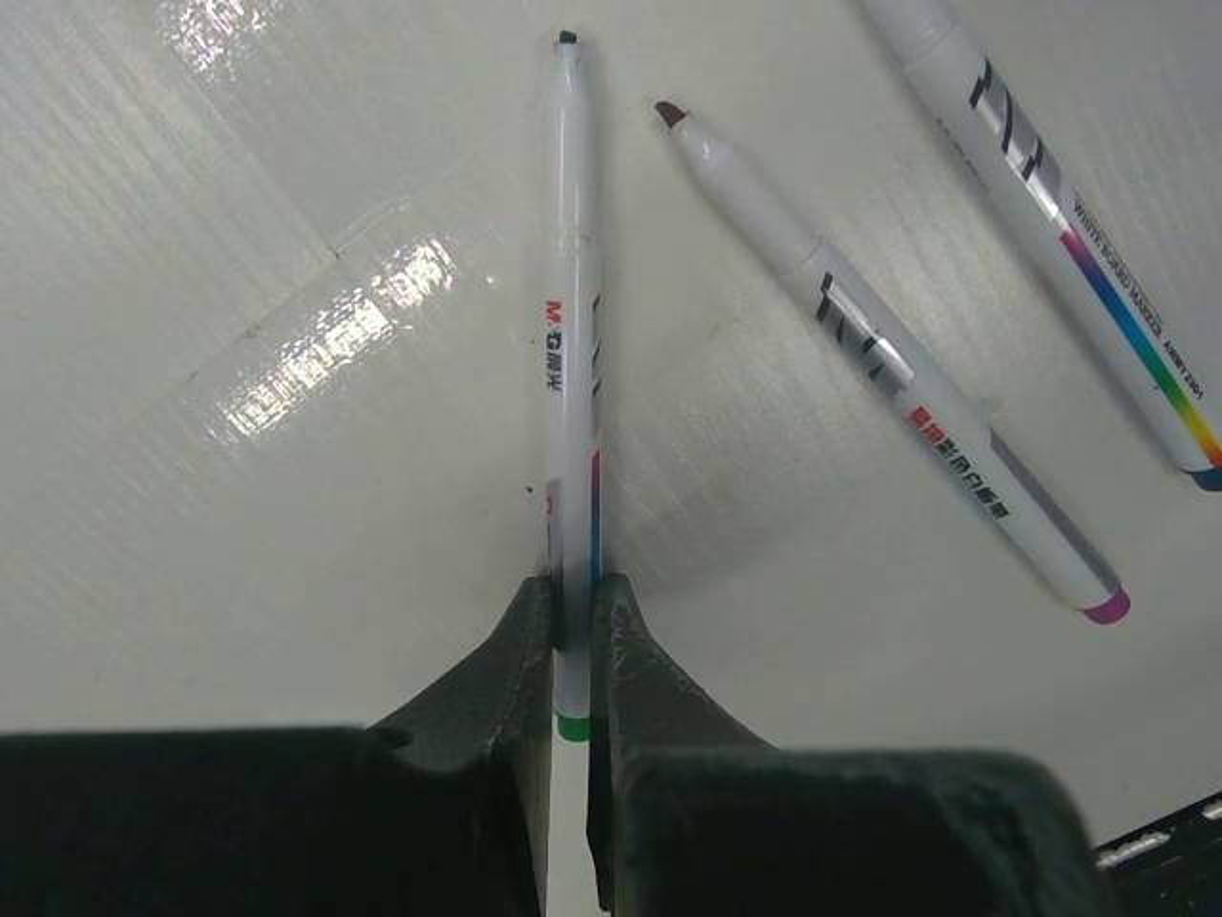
Question: What's the actual width across the pen at (812, 272)? Answer in cm. No need to be exact.
Answer: 1

Question: From the camera's point of view, which is nearer: the pen at (812, 272) or the magenta cap at (1114, 610)?
Answer: pen

